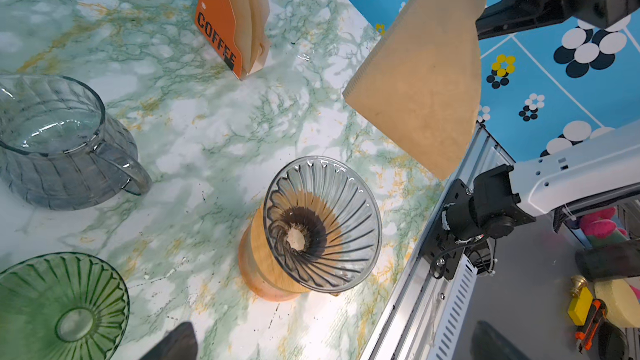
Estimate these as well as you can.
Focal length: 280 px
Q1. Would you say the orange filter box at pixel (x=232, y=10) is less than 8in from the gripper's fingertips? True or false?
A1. false

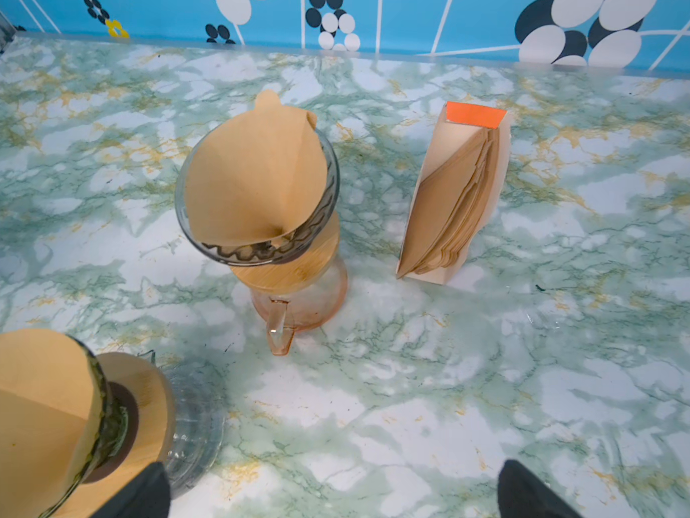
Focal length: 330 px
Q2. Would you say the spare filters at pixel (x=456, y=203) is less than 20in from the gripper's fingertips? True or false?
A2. true

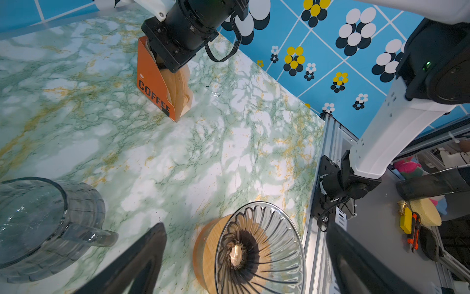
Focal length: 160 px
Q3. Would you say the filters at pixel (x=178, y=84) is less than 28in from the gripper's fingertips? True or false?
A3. true

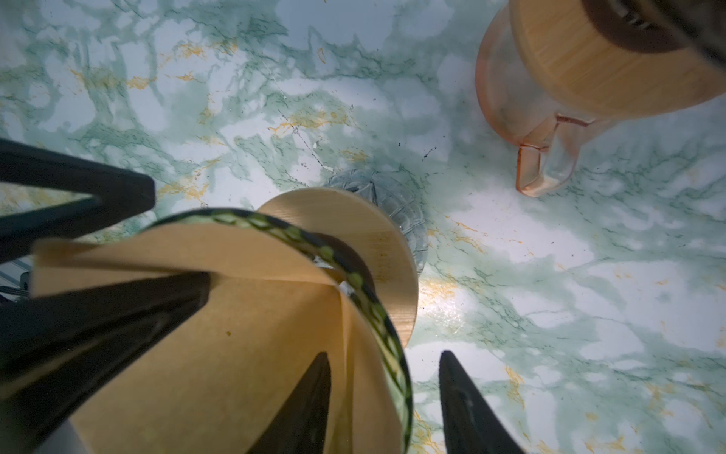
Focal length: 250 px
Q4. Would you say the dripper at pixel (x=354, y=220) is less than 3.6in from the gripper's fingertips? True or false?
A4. true

